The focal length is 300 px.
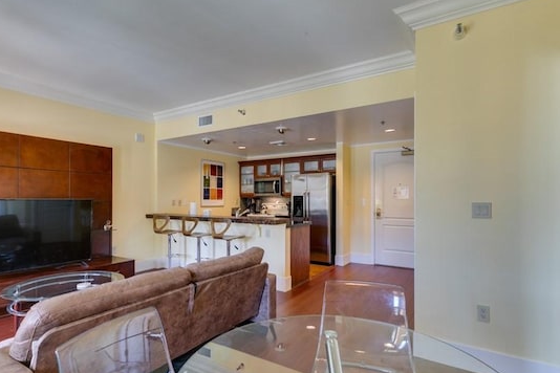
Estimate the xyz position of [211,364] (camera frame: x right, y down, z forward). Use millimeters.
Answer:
(-408, 1058, 1743)

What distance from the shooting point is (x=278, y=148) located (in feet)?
20.2

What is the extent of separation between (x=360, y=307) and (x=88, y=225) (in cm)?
367

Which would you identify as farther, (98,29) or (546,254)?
(98,29)

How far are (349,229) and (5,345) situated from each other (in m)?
4.90

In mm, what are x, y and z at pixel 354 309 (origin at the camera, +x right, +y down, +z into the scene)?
(499, 821, 1965)

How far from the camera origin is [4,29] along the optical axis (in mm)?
2585

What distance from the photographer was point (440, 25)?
2.33 metres

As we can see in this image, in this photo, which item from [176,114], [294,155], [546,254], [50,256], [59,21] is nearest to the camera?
[546,254]

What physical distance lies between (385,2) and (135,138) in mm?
4178

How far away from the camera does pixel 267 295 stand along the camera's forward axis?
2.70 metres

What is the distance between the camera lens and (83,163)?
4.11m

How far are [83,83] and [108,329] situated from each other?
3546 mm

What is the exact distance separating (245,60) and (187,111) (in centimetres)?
201

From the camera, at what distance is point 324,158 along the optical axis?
19.9 feet

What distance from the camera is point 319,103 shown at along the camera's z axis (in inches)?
141

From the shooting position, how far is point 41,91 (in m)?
3.83

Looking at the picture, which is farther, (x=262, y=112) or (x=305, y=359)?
(x=262, y=112)

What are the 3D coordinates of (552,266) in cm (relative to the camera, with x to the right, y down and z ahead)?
(175, 52, 192)

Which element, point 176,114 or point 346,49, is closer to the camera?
point 346,49

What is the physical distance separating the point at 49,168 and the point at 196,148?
2.55 m

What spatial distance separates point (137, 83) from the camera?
12.3 feet

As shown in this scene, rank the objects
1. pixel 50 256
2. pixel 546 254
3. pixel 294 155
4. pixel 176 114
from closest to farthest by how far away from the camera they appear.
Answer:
pixel 546 254, pixel 50 256, pixel 176 114, pixel 294 155
